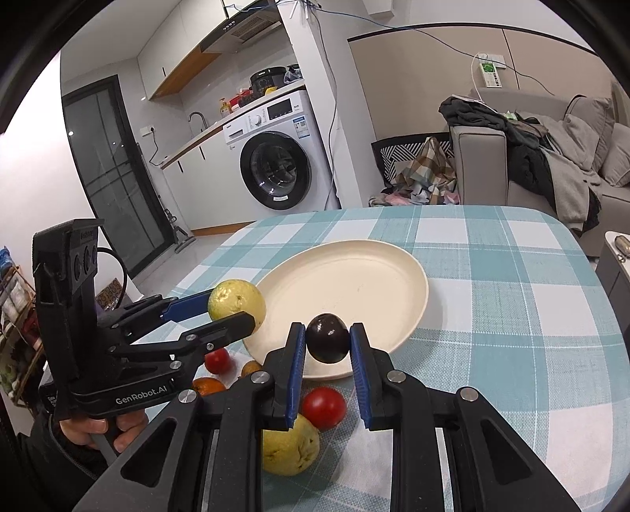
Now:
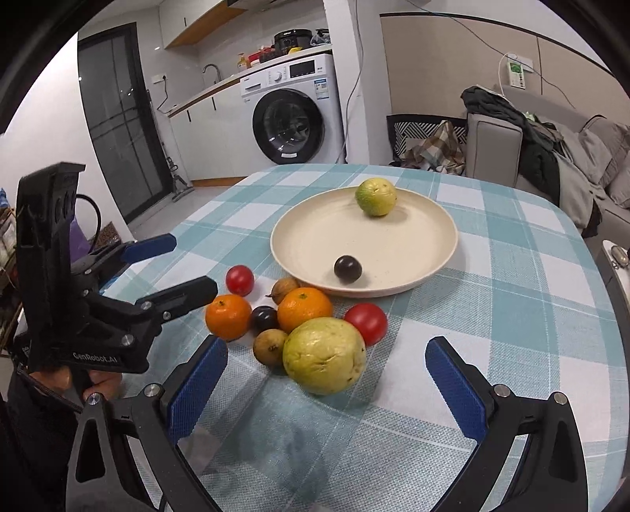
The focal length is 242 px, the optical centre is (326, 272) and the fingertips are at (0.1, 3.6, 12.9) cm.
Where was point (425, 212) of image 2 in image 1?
[397, 264]
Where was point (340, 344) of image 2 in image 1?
[283, 441]
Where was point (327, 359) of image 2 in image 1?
[274, 453]
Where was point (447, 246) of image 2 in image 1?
[418, 304]
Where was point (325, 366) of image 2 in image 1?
[272, 458]
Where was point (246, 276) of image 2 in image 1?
[221, 356]
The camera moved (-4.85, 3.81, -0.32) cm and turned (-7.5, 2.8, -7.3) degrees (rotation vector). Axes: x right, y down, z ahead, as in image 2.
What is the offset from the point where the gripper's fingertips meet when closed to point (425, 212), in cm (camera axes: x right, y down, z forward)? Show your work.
In image 1: (397, 264)
Lens distortion: too large to triangulate
Estimated depth ≈ 26.9 cm
Right of the camera ≈ 11.9 cm
Down from the camera ≈ -7.2 cm
From the fingertips = (right, down, depth) - fingertips = (11.9, -7.2, 26.9) - (0.1, 3.6, 12.9) = (11.8, -10.8, 14.0) cm
Between the fingers? no
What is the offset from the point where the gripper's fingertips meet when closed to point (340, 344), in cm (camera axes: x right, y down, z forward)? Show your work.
In image 1: (283, 441)
Lens distortion: too large to triangulate
Estimated depth ≈ 12.6 cm
Right of the camera ≈ 0.7 cm
Down from the camera ≈ 3.9 cm
From the fingertips = (right, down, depth) - fingertips = (0.7, 3.9, 12.6) - (0.1, 3.6, 12.9) = (0.6, 0.3, -0.3) cm
Between the fingers? yes
